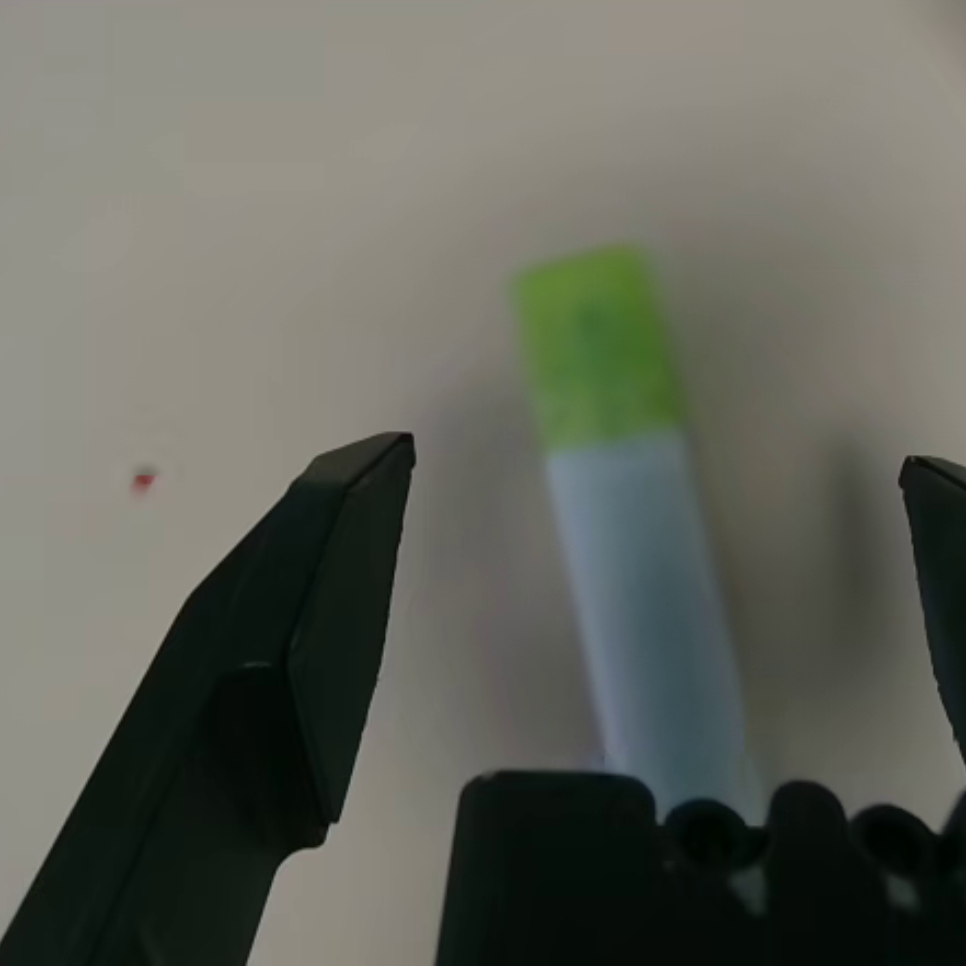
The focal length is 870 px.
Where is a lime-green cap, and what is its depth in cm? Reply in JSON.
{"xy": [588, 309], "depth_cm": 15.4}
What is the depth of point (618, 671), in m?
0.149
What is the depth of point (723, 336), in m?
0.162
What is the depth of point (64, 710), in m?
0.166
